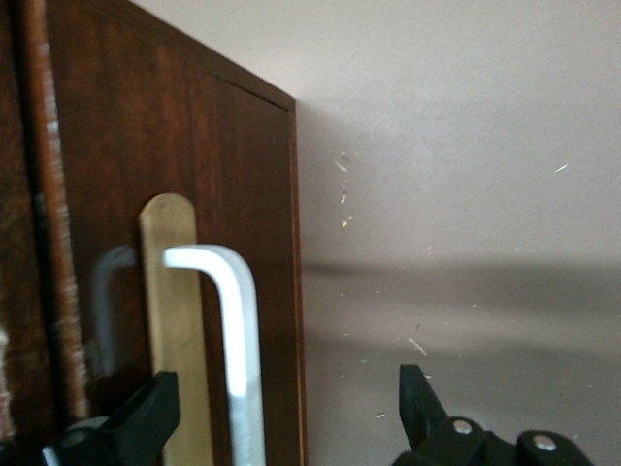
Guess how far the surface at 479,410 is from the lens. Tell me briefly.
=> It's roughly 26.2 centimetres from the lens.
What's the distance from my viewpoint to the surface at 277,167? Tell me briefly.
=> Its depth is about 25.2 centimetres.
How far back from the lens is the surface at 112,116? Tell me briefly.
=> About 12.6 centimetres from the camera.
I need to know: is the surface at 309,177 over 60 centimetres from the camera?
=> no
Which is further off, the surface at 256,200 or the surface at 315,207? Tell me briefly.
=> The farther one is the surface at 315,207.
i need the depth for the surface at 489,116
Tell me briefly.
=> Close to 23.8 centimetres.
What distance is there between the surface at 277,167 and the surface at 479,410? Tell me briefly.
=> Around 22.0 centimetres.
